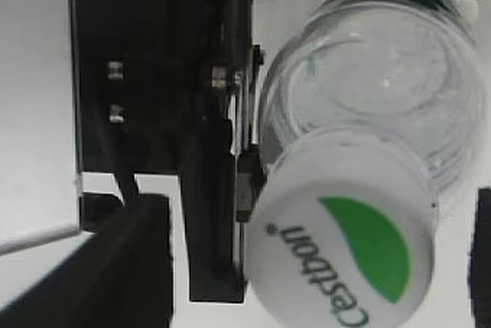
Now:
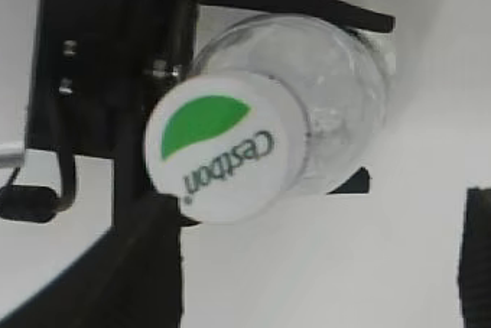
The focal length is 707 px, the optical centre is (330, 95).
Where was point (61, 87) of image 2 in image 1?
[111, 115]
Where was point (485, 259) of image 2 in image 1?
on the gripper
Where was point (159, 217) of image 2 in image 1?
on the gripper
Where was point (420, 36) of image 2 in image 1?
out of view
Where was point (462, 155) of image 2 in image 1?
out of view
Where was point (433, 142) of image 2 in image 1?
out of view
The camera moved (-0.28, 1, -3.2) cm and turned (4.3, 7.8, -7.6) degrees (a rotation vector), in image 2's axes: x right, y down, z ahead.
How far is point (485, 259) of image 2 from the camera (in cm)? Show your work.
Same point in image 1: it moves with the camera, so can't triangulate
Estimated depth ≈ 10.5 cm
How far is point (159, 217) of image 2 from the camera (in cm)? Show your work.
Same point in image 1: it moves with the camera, so can't triangulate
Estimated depth ≈ 10.5 cm
